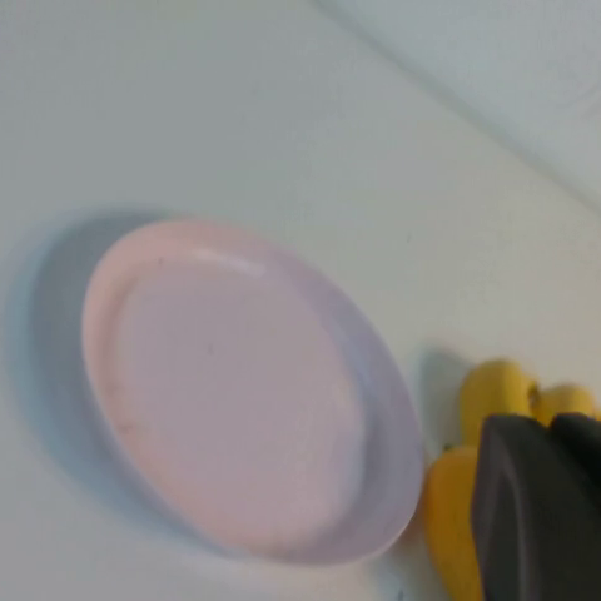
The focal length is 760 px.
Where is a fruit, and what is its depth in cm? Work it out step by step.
Pixel: (497, 387)
Endpoints: (461, 414), (528, 377)
Size in pixels = sqrt((528 - 461)^2 + (414 - 377)^2) = 77 px
Physical size ≈ 4.3 cm
Depth = focal length * physical size / size in pixels = 760 * 4.3 / 77 = 42.4 cm
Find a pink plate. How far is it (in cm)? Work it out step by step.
Pixel: (249, 391)
Endpoints: (127, 236), (371, 554)
Size in pixels = sqrt((371 - 127)^2 + (554 - 236)^2) = 401 px
Physical size ≈ 18.1 cm
Depth = focal length * physical size / size in pixels = 760 * 18.1 / 401 = 34.3 cm
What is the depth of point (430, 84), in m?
0.686
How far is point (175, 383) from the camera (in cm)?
33.8
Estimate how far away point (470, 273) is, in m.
0.579
